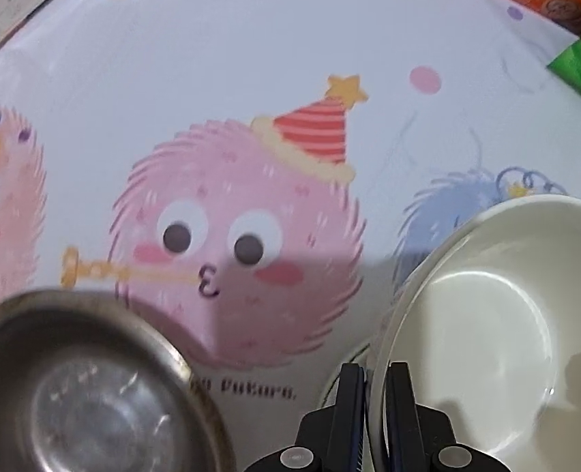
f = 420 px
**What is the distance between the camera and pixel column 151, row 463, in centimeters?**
It's about 23.2 cm away.

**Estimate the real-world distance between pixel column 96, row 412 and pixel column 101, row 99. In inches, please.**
About 8.1 in.

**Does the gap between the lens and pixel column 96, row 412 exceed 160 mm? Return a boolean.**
True

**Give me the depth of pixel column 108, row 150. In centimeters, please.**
Around 26.1 cm.

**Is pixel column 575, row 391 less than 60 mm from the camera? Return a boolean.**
False

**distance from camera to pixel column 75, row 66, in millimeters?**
That's 268 mm.

